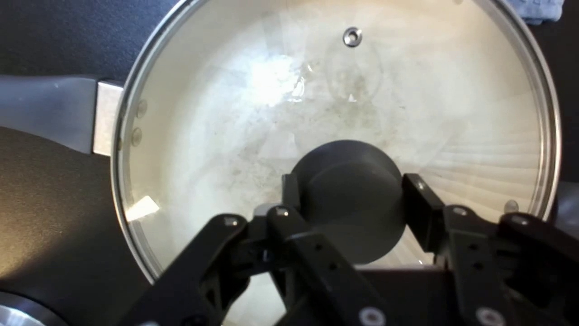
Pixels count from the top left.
Question: dist the point at (510, 217) to the point at (110, 225)? Measure in cm. No need to be exact.
Answer: 30cm

Question: From the viewpoint of this shot, is the point at (311, 244) under 4.7cm away? (yes/no)
Answer: no

Question: Of the two, the point at (511, 40) and the point at (60, 300), which one is farther back?
Answer: the point at (60, 300)

Question: Give the depth of the point at (6, 301) relative to the camera. Measure in cm. No need to be exact.
Answer: 30cm

Question: Measure how far the point at (396, 298) and the point at (511, 40) are from each other. Measure in cm. No need to be exact.
Answer: 18cm

Question: Is the point at (396, 298) less than 12cm from the camera? (yes/no)
Answer: yes

